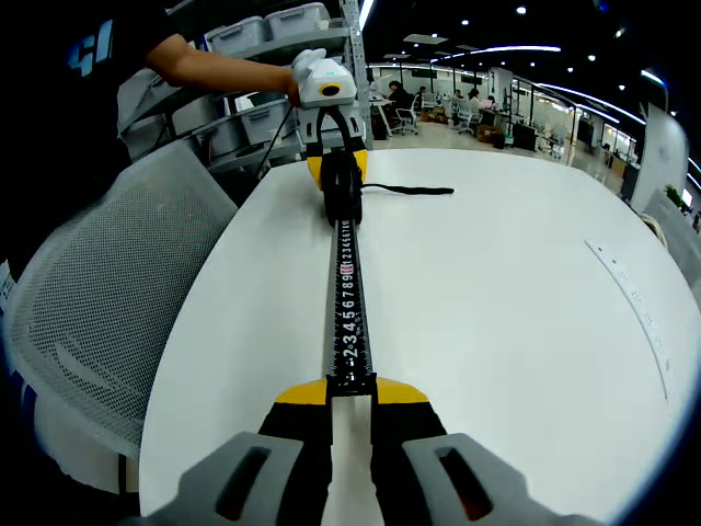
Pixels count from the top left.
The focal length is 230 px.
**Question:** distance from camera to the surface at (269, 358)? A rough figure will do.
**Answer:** 7 in.

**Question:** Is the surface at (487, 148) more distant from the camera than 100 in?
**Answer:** Yes.

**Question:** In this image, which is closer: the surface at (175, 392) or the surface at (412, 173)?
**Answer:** The surface at (175, 392).

